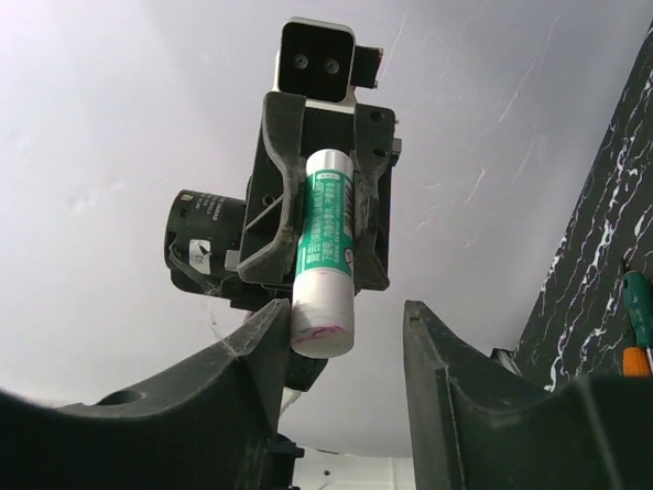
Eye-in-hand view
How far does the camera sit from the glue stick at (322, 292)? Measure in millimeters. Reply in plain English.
Along the camera's viewing axis, the glue stick at (322, 292) is 144 mm out.
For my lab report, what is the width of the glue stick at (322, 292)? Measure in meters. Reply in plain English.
To fit around the glue stick at (322, 292), the fingers should spread 0.018 m.
